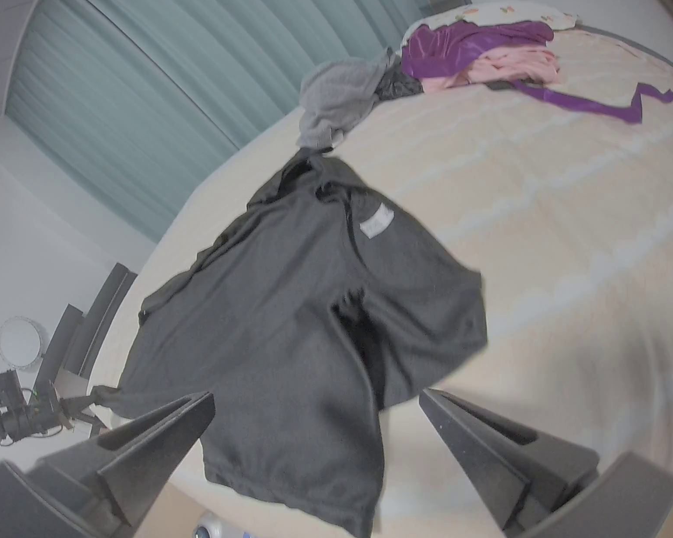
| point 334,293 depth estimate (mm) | 174 |
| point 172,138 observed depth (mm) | 1331 |
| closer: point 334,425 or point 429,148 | point 334,425 |
